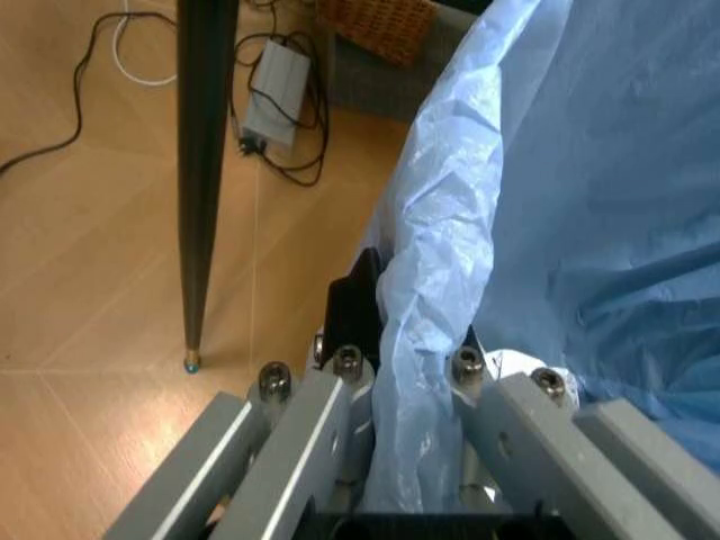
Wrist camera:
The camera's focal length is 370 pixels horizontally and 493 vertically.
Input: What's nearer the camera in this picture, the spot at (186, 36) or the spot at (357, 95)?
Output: spot at (186, 36)
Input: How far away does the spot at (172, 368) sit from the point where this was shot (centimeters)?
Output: 77.9
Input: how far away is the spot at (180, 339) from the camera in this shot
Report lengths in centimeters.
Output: 80.1
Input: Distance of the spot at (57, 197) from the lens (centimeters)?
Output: 81.1
